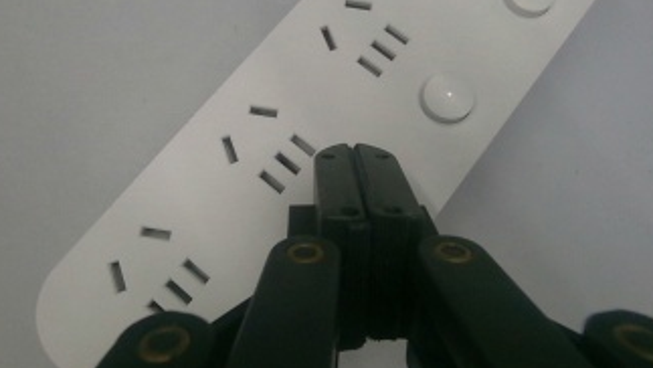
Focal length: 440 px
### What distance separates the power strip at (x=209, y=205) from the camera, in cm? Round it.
11

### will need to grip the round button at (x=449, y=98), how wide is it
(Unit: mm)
14

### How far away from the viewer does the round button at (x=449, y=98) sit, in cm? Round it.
12

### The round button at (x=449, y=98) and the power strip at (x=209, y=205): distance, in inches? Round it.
3

